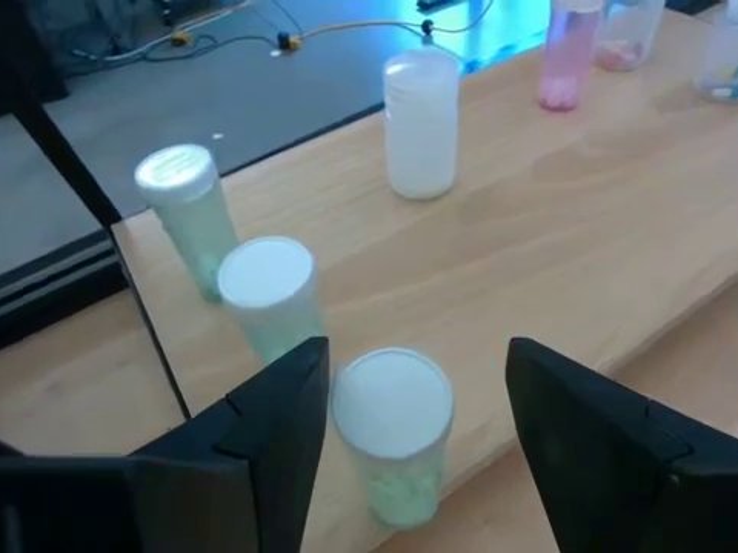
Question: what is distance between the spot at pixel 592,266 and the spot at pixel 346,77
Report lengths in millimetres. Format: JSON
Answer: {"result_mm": 2223}

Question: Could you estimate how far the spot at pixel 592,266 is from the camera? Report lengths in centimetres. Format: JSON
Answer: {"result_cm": 20.6}

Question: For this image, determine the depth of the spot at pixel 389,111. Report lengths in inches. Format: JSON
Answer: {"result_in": 8.7}

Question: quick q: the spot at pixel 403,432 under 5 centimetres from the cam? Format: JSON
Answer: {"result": false}

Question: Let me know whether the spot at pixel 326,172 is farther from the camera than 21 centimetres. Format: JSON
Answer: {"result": true}

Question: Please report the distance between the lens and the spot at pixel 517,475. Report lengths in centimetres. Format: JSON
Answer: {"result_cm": 19.6}

